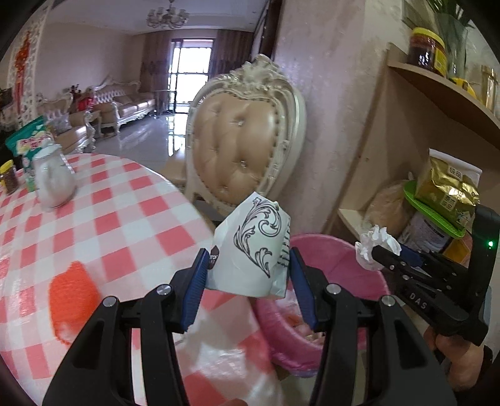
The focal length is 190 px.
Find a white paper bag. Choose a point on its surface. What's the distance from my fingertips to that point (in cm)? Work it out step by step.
Where the fingertips would meet: at (249, 255), depth ≈ 13.1 cm
White paper bag: at (253, 247), depth ≈ 10.4 cm
Ahead = object depth - fingertip depth = 10.4 - 13.1 = -2.7 cm
Right of the fingertips ≈ 0.2 cm
Down from the fingertips ≈ -1.2 cm
Distance = √(ahead² + right² + down²) = √((-2.7)² + 0.2² + (-1.2)²) = 3.0 cm
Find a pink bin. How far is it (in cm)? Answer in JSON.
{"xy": [346, 270], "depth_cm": 36.7}
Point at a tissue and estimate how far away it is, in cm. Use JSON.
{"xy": [366, 255], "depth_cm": 20.8}
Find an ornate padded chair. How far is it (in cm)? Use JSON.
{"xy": [244, 141], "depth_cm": 52.9}
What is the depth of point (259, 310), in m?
0.234
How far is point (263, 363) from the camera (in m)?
0.175
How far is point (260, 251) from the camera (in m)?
0.103
